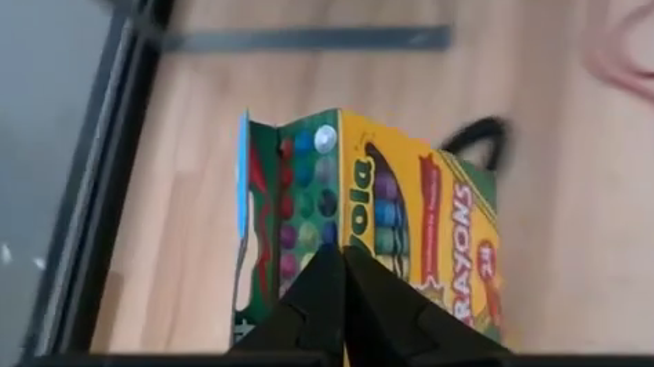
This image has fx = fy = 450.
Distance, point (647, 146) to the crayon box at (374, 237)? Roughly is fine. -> Straight line: 18 cm.
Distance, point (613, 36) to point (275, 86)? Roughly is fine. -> Straight line: 19 cm.
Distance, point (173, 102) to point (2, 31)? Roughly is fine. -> Straight line: 192 cm.
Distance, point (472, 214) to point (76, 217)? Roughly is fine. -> Straight line: 27 cm.
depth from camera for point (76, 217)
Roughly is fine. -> 30 cm, roughly.
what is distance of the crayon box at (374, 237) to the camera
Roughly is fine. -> 12 cm from the camera.
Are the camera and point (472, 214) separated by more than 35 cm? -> No.
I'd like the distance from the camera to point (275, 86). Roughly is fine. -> It's about 30 cm away.
